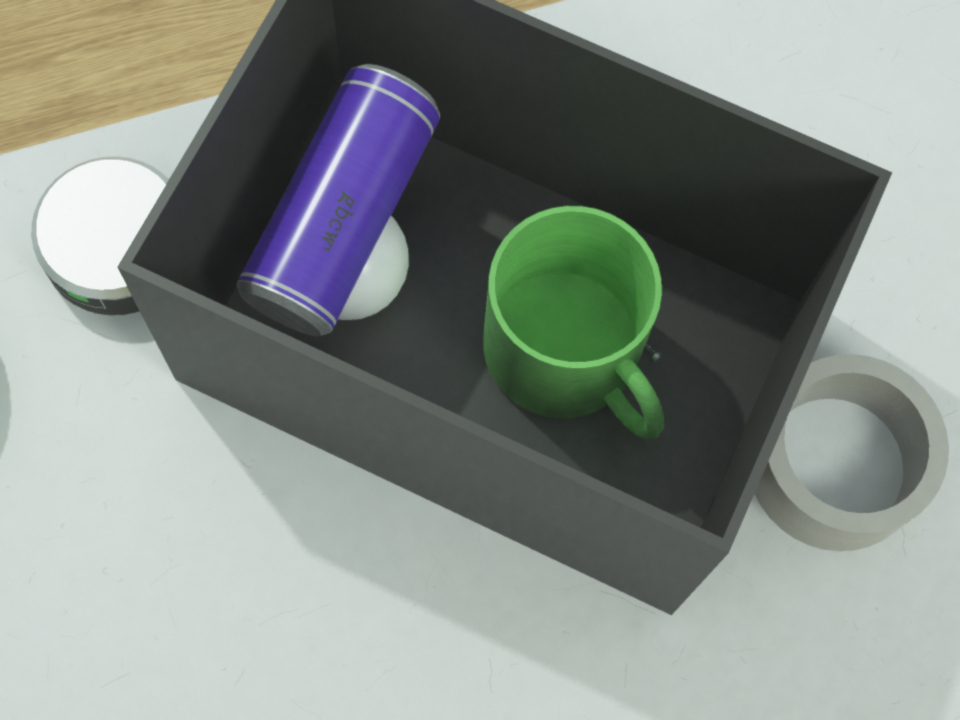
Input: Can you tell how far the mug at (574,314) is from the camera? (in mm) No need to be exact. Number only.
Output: 875
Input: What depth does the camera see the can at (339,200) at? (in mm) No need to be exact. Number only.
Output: 773
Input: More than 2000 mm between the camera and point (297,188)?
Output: no
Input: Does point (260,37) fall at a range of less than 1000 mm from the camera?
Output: yes
